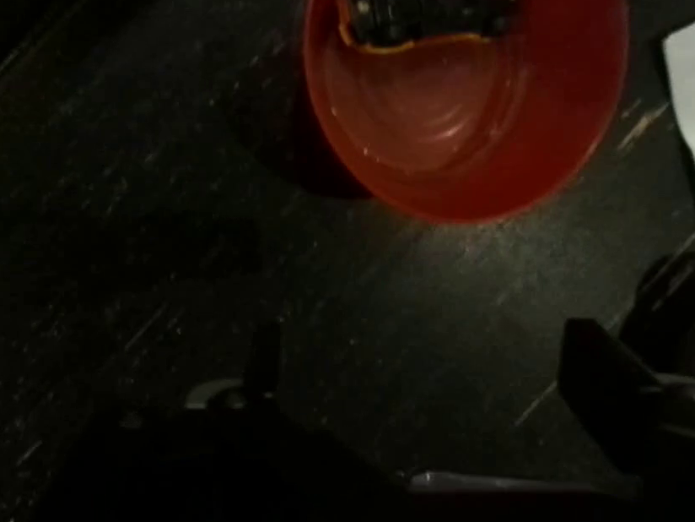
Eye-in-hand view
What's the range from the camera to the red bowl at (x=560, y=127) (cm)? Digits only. 24.2
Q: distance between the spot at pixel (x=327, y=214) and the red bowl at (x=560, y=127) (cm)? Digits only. 9.7
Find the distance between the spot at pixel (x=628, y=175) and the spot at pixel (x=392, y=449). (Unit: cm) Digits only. 17.0
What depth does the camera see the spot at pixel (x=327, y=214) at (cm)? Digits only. 26.2
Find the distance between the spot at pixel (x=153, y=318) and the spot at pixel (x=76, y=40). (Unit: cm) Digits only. 10.9
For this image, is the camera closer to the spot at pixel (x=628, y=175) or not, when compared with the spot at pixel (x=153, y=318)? no
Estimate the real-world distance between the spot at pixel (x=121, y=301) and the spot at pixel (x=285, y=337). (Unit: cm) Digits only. 7.0
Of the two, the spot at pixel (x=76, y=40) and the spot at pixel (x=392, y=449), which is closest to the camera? spot at pixel (x=76, y=40)
